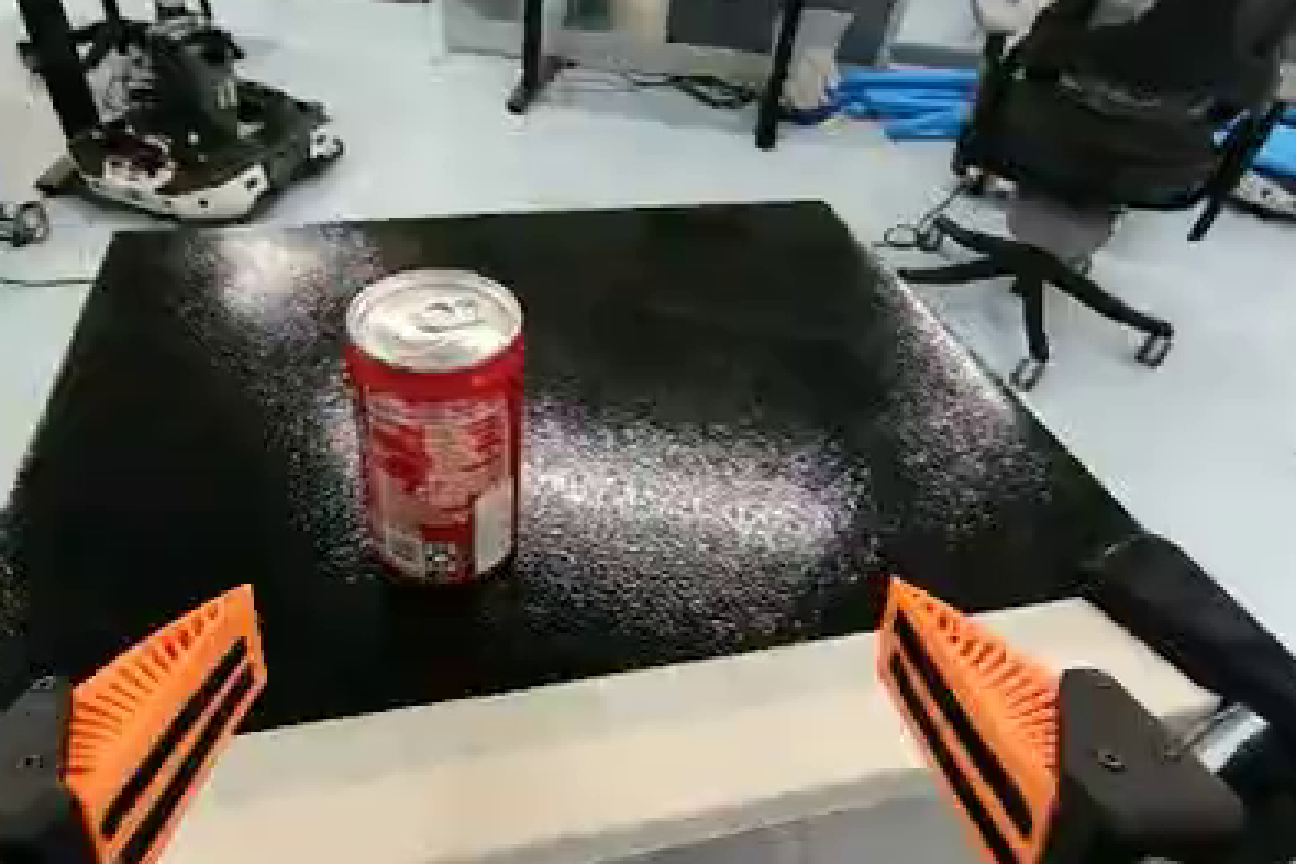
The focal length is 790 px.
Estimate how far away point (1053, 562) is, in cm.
32.4
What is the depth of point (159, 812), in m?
0.14
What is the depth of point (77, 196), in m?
2.11
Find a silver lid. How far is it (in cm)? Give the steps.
Position in the image: (440, 318)
Edge pixels: (347, 321), (519, 321)
Span in the image = 519 - 347 = 172 px
Real span: about 5.5 cm
Depth = focal length * real span / span in the image = 790 * 5.5 / 172 = 25.3 cm
